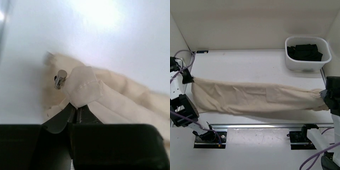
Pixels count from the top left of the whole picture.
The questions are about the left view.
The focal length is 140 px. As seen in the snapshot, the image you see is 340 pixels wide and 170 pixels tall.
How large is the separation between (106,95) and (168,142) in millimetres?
199

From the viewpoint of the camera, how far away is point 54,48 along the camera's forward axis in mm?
272

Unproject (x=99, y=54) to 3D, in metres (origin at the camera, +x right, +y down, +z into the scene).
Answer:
(0.030, -0.063, 0.292)

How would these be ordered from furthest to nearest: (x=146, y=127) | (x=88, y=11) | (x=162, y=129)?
(x=162, y=129) → (x=88, y=11) → (x=146, y=127)

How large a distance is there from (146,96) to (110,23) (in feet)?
0.608

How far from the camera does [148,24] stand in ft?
0.948

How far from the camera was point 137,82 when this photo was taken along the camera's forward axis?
330mm

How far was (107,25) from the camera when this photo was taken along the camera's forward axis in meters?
0.275

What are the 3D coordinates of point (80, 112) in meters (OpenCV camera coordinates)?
(-0.004, 0.020, 0.102)

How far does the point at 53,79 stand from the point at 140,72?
196mm

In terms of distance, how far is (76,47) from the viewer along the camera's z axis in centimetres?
27.9

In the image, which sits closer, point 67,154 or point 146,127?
point 146,127

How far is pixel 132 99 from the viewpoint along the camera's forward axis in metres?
0.320

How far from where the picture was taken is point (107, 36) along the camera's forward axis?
0.283 meters

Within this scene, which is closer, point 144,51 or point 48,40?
point 48,40

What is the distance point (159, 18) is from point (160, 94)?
177mm

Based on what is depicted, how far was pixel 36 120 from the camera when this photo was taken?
31.4cm
